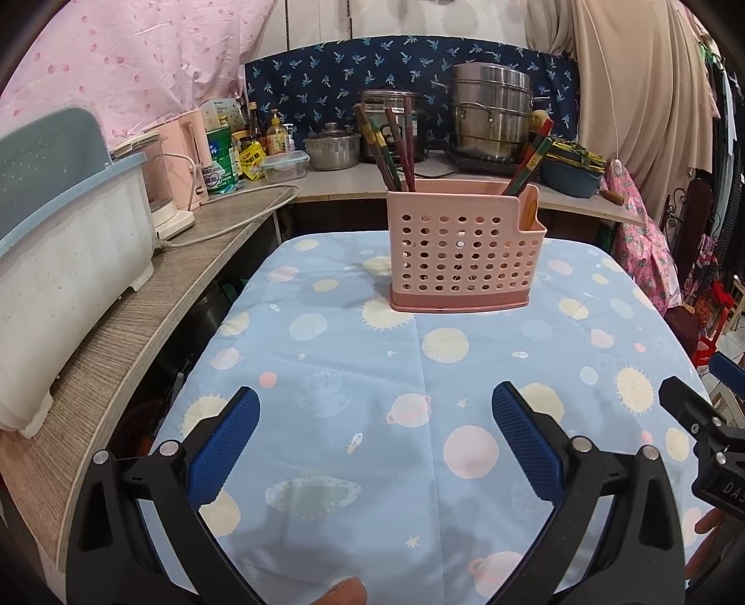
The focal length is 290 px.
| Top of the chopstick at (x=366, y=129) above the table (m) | 0.225 |
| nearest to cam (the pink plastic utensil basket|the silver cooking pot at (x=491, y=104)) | pink plastic utensil basket |
